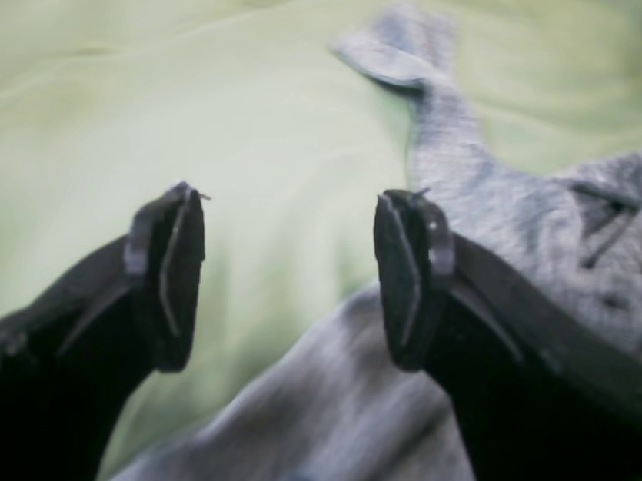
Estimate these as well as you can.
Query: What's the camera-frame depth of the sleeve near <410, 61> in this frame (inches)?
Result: That's 11.0 inches.
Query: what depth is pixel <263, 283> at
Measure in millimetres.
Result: Maybe 202 millimetres.
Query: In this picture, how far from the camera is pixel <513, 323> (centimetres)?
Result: About 6.5 centimetres.
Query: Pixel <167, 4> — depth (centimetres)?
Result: Close to 29.9 centimetres.
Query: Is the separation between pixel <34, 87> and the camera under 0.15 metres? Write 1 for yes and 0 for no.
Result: 0
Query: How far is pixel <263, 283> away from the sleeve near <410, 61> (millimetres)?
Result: Roughly 180 millimetres in a straight line.
